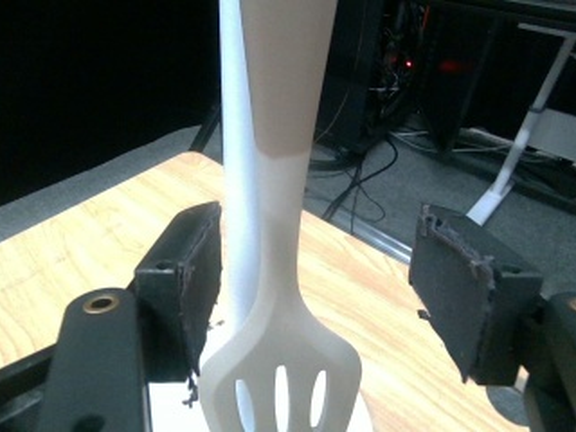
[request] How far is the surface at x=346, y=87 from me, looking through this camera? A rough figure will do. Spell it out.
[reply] one hundred sixty-three centimetres
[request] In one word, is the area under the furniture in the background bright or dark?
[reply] Dark
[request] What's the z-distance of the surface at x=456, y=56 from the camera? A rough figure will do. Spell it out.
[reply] one hundred seventy-one centimetres
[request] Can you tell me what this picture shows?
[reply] A pale slotted spatula stands upright between two black gripper fingers above a light wood surface, with cables and dark equipment in the background.
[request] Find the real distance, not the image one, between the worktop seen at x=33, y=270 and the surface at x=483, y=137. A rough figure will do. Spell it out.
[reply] two hundred nine centimetres
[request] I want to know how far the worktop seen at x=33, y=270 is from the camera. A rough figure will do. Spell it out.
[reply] forty-five centimetres
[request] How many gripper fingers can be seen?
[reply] There are two gripper fingers in view.
